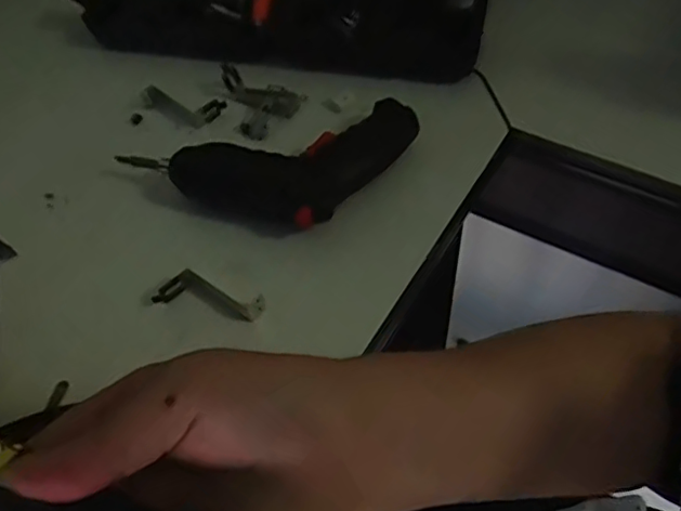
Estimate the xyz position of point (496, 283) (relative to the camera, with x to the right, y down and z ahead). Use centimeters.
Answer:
(16.5, 2.9, 68.2)

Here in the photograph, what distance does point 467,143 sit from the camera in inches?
18.33

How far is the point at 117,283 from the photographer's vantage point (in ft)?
1.377

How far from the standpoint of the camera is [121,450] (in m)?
0.192

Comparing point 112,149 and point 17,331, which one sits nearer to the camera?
point 17,331

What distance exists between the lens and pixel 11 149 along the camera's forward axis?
1.659 feet

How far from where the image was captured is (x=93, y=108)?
53.1 cm

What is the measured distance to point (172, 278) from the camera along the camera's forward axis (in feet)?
1.373

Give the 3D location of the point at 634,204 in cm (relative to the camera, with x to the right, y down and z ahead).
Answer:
(21.6, -3.8, 47.2)

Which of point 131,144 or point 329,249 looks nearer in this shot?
point 329,249

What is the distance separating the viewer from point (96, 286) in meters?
0.419

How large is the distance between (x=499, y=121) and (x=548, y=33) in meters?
0.110

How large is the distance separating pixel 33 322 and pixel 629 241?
0.446 metres

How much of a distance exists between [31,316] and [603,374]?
1.091 feet

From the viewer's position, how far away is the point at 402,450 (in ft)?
0.740

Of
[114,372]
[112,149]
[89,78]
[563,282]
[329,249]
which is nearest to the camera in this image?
[114,372]

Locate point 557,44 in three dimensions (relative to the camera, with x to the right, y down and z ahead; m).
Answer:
(0.181, -0.176, 0.540)

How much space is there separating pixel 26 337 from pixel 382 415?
10.61 inches

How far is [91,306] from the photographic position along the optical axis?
411 mm

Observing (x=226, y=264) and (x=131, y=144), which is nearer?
(x=226, y=264)

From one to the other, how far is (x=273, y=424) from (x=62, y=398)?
0.224m

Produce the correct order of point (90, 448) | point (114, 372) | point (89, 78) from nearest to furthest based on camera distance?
point (90, 448)
point (114, 372)
point (89, 78)

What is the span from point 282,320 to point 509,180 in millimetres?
255
